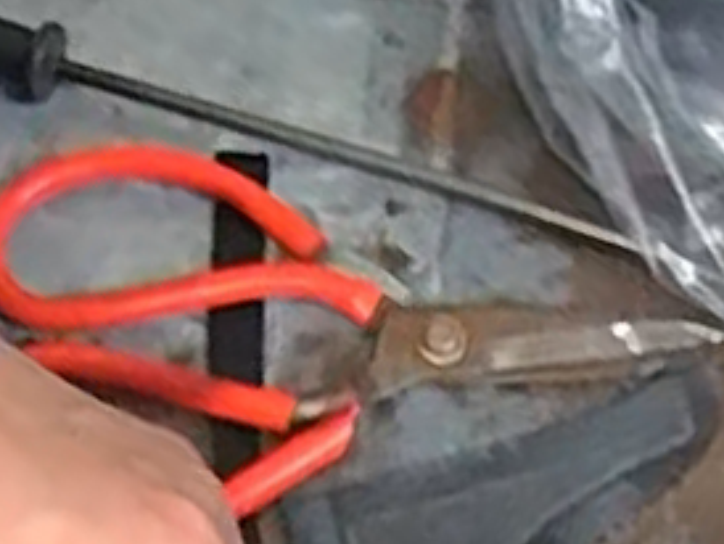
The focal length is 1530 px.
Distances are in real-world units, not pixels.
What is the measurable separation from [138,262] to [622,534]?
0.141 m

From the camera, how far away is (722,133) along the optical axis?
36.7cm

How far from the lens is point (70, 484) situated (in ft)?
0.755

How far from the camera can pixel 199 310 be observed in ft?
1.268

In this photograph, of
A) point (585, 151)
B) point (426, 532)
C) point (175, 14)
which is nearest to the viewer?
point (426, 532)

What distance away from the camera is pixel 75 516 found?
0.227 metres

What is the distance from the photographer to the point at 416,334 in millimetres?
374

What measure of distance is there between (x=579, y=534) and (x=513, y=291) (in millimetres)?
66

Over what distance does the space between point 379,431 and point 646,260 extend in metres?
0.082

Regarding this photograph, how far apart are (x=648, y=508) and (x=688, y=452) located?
0.057ft

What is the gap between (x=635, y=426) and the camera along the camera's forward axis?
37.3 centimetres

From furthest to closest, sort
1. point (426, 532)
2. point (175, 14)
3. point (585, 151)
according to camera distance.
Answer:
point (175, 14) → point (585, 151) → point (426, 532)

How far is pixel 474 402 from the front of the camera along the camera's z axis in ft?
1.238

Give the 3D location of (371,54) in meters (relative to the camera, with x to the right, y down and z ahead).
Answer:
(0.003, -0.061, 0.432)

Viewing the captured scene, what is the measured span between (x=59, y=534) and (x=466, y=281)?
7.41 inches

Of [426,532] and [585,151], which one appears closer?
[426,532]

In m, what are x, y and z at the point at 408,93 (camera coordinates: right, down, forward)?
(0.013, -0.049, 0.426)

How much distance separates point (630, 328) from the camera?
1.233 feet

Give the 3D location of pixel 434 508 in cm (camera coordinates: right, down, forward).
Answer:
(1.7, 5.6, 36.2)

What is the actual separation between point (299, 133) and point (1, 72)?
0.084 meters

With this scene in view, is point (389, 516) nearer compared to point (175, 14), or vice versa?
point (389, 516)

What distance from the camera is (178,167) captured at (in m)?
0.399
